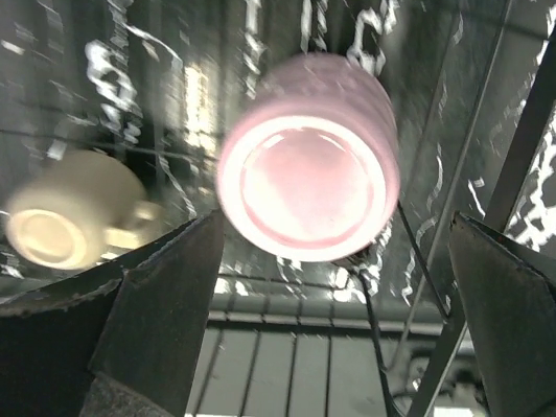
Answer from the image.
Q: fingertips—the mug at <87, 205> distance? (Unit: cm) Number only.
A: 16.7
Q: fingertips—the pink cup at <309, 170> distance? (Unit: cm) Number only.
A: 3.4
